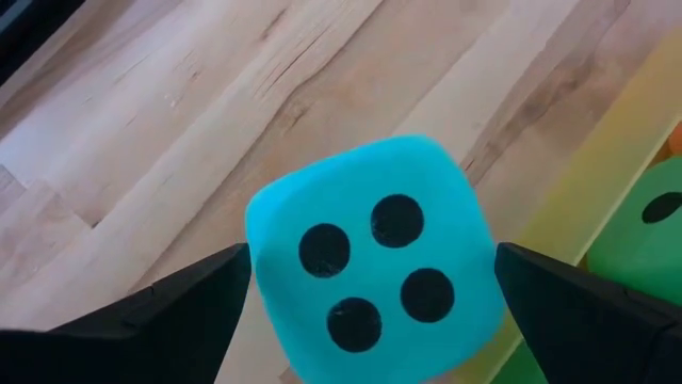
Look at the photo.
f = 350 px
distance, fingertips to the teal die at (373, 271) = 0.5 centimetres
